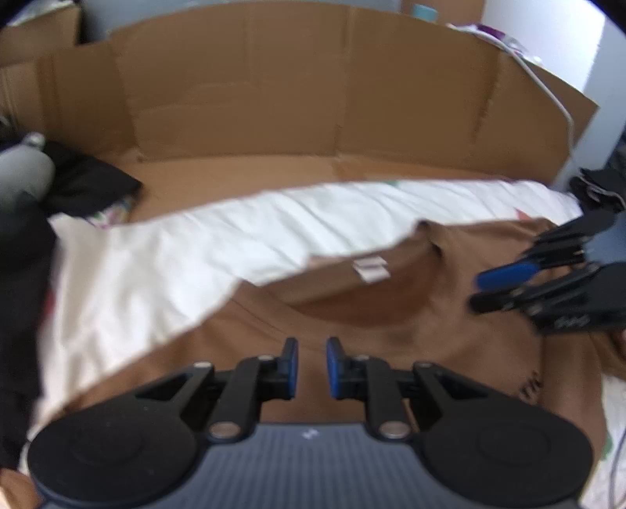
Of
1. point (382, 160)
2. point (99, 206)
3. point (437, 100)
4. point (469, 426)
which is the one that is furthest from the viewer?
point (382, 160)

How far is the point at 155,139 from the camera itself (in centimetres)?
33.7

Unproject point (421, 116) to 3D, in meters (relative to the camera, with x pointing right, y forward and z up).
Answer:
(0.150, 0.333, 0.216)

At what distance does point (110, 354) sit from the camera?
0.174 meters

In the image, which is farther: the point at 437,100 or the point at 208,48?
the point at 437,100

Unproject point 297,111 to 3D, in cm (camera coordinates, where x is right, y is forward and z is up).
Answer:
(-1.7, 33.1, 21.2)

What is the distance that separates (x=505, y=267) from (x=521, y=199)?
24.9cm

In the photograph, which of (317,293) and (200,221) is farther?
(200,221)

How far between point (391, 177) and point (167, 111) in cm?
31.8

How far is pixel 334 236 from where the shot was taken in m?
0.263

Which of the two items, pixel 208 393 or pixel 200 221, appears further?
pixel 200 221

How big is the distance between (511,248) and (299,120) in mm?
305

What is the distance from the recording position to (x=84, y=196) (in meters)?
0.243

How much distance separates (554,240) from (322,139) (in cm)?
30.8

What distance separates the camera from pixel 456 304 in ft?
0.733

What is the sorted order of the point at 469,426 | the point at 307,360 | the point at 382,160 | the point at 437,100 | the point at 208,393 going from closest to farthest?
1. the point at 469,426
2. the point at 208,393
3. the point at 307,360
4. the point at 437,100
5. the point at 382,160

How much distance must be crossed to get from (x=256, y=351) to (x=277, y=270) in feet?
0.240

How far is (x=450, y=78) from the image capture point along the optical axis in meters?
0.282

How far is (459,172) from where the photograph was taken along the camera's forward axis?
0.392m

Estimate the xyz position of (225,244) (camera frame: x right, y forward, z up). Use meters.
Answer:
(-0.076, 0.250, 0.028)

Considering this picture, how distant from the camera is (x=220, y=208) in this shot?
0.926 ft

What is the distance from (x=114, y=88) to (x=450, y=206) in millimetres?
469

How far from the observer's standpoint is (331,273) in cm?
22.9
